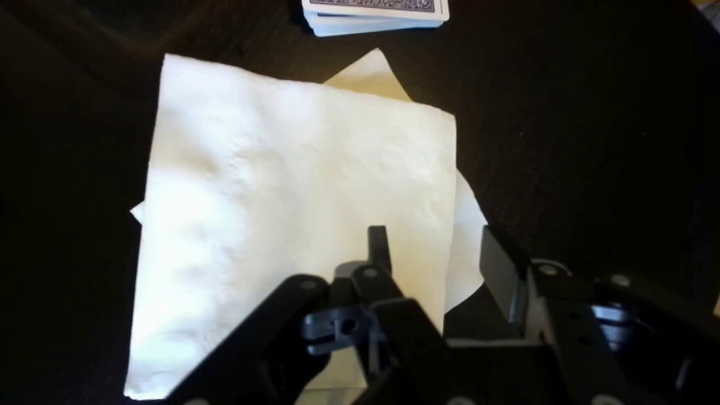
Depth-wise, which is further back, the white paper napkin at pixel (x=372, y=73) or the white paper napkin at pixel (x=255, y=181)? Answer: The white paper napkin at pixel (x=372, y=73)
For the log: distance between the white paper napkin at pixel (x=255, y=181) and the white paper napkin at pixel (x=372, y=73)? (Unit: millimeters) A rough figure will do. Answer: Approx. 102 mm
